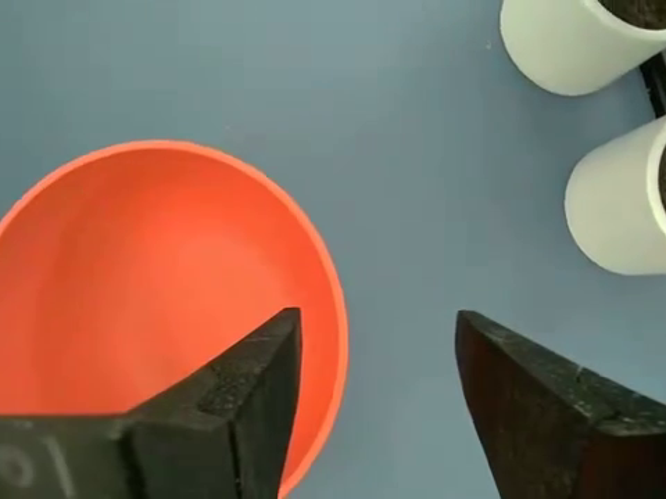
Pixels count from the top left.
nearer the camera, pixel (651, 99) or pixel (63, 197): pixel (63, 197)
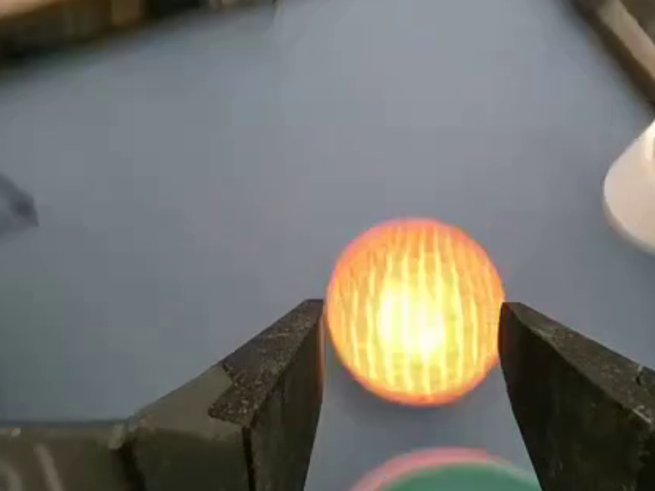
nearer the camera, pixel (287, 66) or pixel (268, 439): pixel (268, 439)
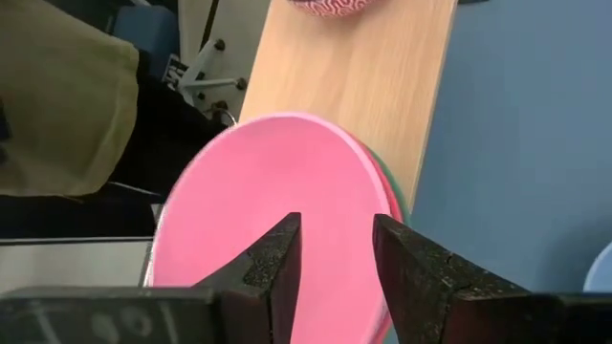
nearer the camera, pixel (449, 84) or pixel (254, 259): pixel (254, 259)
